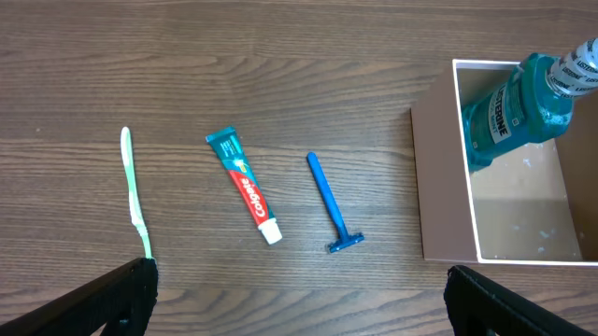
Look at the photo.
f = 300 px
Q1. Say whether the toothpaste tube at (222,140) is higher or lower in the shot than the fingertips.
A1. The toothpaste tube at (222,140) is higher in the shot.

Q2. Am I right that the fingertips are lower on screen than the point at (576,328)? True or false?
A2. False.

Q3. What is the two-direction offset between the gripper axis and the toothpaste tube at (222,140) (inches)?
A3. Move 3.5 inches left and 2.1 inches down.

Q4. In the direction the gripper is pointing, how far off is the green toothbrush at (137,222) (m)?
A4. Approximately 0.194 meters.

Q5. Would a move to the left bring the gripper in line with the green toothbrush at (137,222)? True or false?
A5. True

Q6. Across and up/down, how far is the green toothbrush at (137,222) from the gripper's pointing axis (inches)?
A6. Shift 6.8 inches left and 4.8 inches down.

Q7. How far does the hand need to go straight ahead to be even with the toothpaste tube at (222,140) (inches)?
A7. Something like 10.2 inches.

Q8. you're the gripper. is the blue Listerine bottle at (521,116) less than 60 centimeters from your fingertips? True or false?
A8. True

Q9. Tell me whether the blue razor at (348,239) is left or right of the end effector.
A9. Right, I think.

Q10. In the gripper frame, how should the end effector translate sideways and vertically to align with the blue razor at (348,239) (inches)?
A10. Move the gripper 2.1 inches right and 5.5 inches down.

